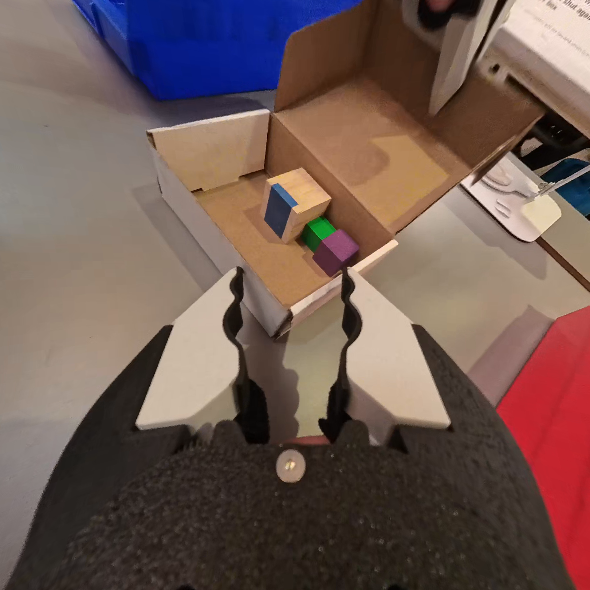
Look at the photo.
Are the camera and the big cube at pixel (295, 204) more than 8 centimeters apart? Answer yes or no. -> Yes
So how far away from us is the point at (255, 100) in this picture? Tell me briefly. -> The point at (255, 100) is at a depth of 30 centimeters.
Estimate the camera's range to the mailer box at pixel (223, 245). Answer in a sentence. -> The scene depth at the mailer box at pixel (223, 245) is 16 centimeters.
How much distance separates the camera from the purple cube at pixel (336, 252)? Answer in a sentence. -> Looking through the camera, the purple cube at pixel (336, 252) is about 20 centimeters away.
